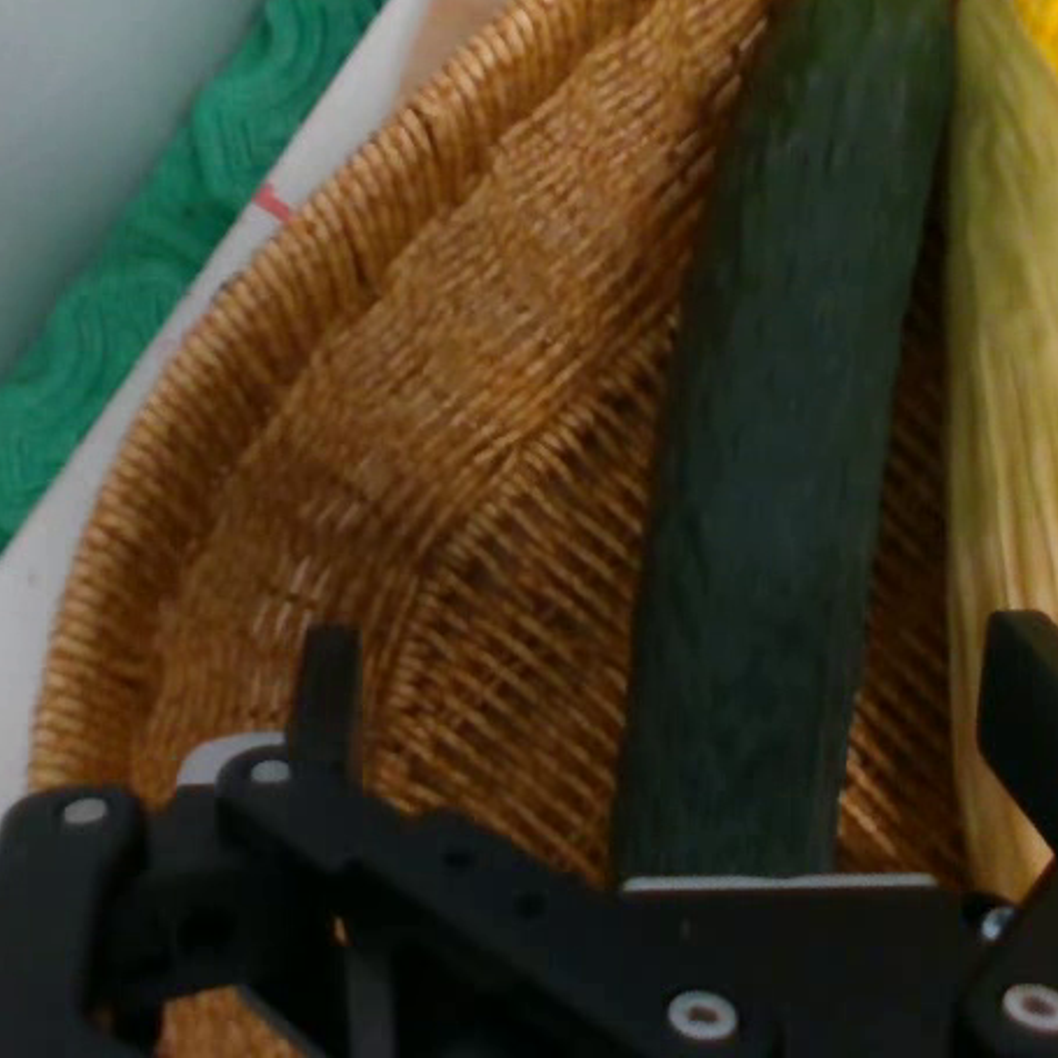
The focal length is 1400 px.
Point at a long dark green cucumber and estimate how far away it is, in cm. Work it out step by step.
Pixel: (749, 615)
Endpoints: (667, 394), (886, 428)
Size in the image = √((886 − 667)² + (428 − 394)²) = 222 px
Real size ≈ 3.7 cm
Distance from the camera = focal length × real size ÷ size in the image = 1400 × 3.7 ÷ 222 = 23.3 cm
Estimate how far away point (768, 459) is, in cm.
23.3
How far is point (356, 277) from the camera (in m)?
0.233
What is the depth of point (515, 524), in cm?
28.0
